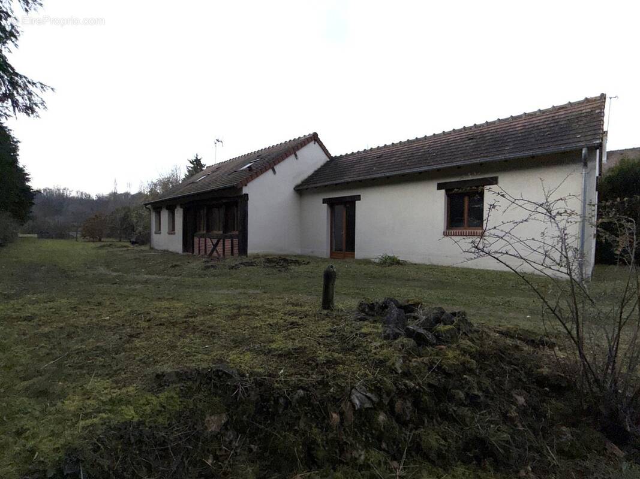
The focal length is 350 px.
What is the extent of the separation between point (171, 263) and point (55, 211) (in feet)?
170

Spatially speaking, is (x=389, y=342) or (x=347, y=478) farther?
(x=389, y=342)

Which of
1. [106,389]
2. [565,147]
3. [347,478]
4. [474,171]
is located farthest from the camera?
[474,171]

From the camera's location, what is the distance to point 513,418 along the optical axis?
2176 mm

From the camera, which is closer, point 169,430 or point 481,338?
point 169,430

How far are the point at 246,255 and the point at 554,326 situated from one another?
10676 millimetres

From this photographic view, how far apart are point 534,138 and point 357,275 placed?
18.8ft

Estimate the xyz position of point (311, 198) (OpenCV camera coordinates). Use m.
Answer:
(-0.34, -1.67, 14.31)

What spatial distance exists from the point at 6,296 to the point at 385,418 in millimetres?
5944

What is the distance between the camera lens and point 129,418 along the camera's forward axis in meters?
1.79

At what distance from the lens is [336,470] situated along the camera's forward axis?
1.76m

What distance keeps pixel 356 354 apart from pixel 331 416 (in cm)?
61

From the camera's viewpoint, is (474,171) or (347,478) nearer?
(347,478)

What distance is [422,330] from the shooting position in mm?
2715

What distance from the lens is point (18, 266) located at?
1032 cm

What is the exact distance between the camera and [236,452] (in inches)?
70.6

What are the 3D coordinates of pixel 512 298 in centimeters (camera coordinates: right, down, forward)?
(337, 103, 614)

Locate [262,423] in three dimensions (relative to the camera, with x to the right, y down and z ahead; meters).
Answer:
(-0.32, 1.02, 1.94)

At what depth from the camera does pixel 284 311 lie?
3746 mm

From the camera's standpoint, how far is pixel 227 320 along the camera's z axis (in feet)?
11.5

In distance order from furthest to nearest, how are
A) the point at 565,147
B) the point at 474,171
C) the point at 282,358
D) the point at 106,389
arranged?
the point at 474,171, the point at 565,147, the point at 282,358, the point at 106,389

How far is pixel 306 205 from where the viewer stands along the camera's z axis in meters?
14.5

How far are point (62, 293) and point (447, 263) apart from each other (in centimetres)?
904
